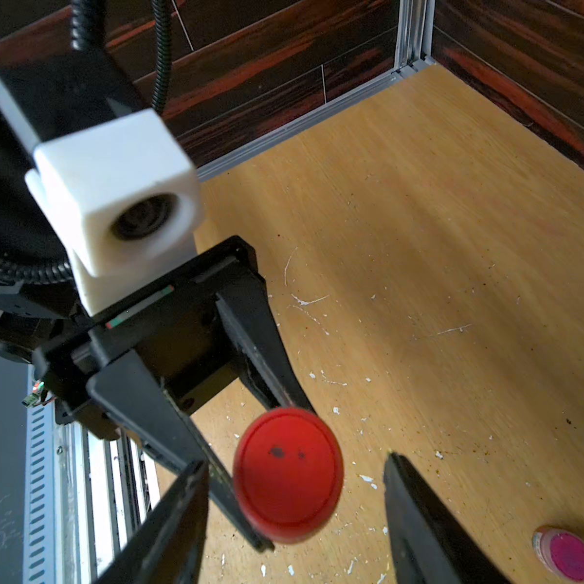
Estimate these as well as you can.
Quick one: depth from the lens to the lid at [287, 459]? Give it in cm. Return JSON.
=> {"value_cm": 9.8}
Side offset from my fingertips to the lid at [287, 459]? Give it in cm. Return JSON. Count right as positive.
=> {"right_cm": -0.1}
